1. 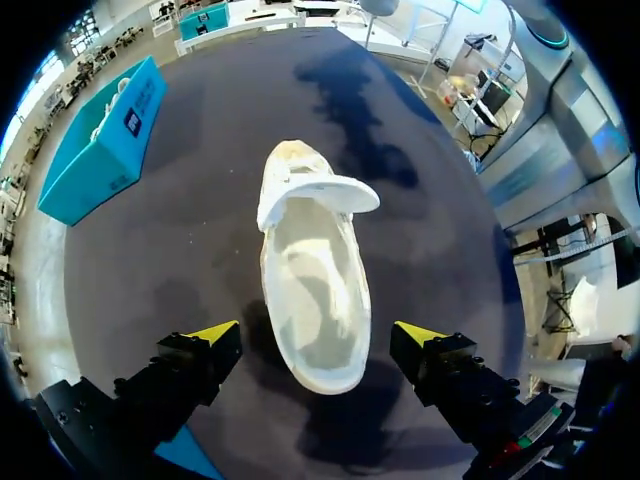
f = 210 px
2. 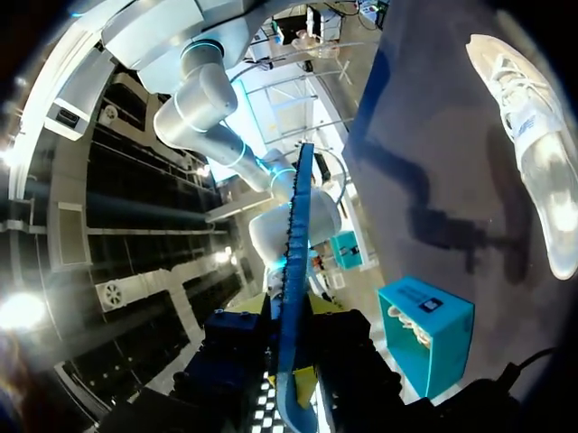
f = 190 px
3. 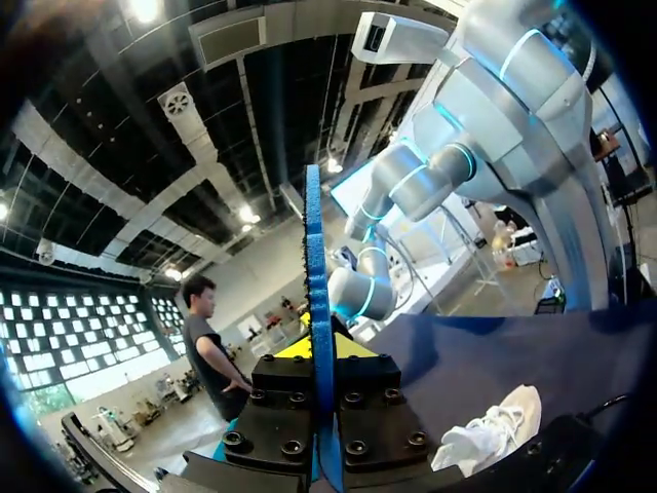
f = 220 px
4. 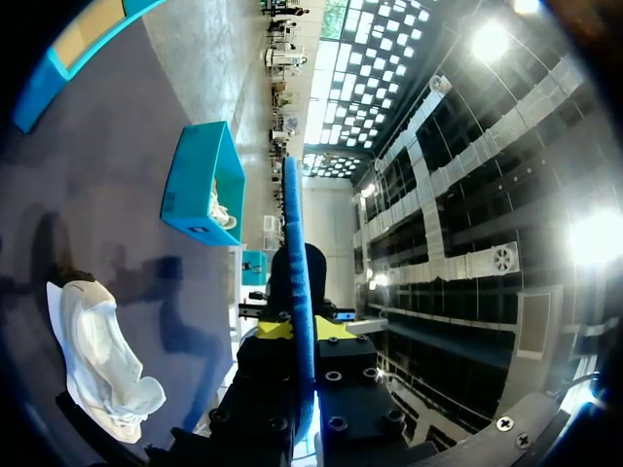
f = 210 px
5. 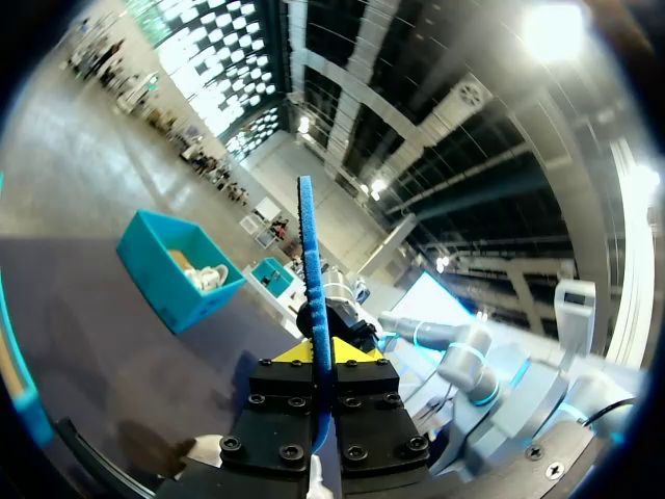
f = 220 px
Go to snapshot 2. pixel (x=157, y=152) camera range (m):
4.154
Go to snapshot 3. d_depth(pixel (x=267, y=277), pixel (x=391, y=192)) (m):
6.827
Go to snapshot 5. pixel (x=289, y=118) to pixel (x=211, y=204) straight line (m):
5.337
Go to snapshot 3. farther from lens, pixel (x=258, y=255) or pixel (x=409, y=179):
pixel (x=258, y=255)
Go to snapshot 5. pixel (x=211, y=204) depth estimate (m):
5.211
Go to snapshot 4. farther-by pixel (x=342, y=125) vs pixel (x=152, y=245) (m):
7.394
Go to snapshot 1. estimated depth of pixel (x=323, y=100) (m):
0.347
